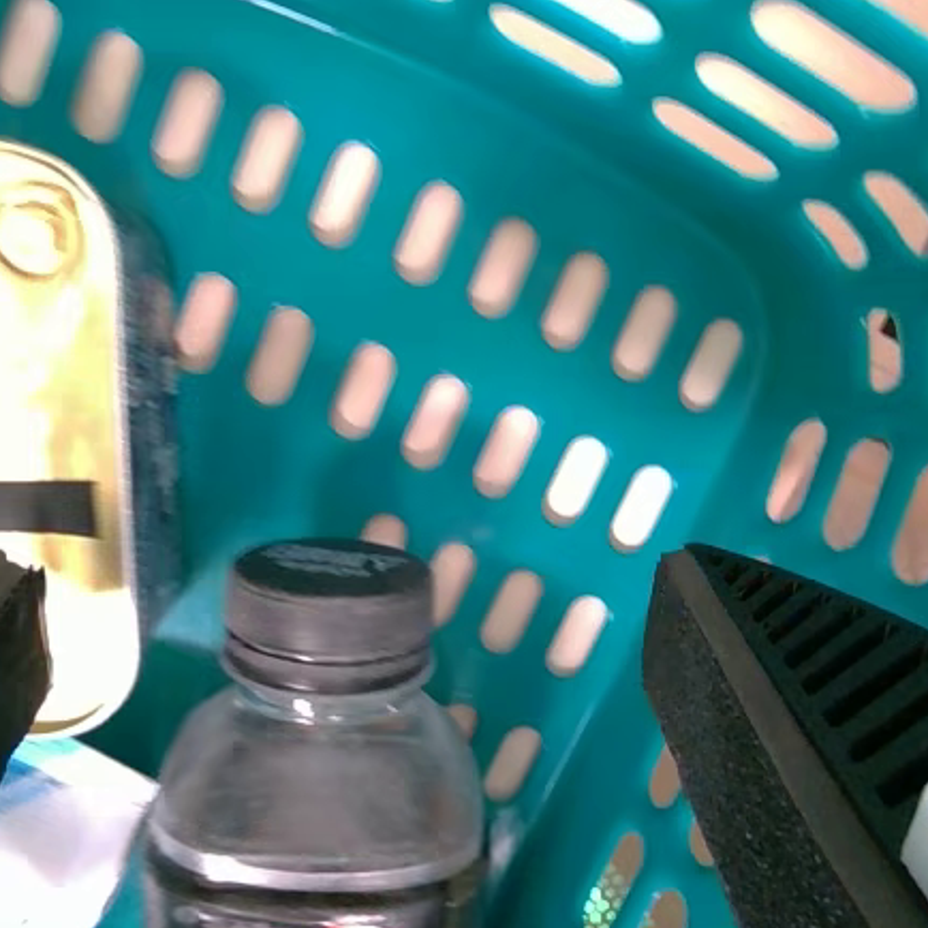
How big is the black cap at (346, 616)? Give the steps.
Real size ≈ 3.7 cm
Edges: (227, 616), (430, 616)
Size in the image = 430 - 227 = 203 px
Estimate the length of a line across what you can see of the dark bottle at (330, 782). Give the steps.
Real size ≈ 6.0 cm
Edges: (161, 782), (477, 782)
Size in the image = 477 - 161 = 316 px
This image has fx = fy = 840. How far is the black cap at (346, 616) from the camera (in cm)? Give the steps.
Depth = focal length × real size / size in the image = 840 × 3.7 / 203 = 15.3 cm
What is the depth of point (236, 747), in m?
0.152
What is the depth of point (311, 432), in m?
0.190
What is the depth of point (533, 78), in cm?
16.1
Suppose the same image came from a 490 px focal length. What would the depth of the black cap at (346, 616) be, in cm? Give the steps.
Depth = focal length × real size / size in the image = 490 × 3.7 / 203 = 8.9 cm
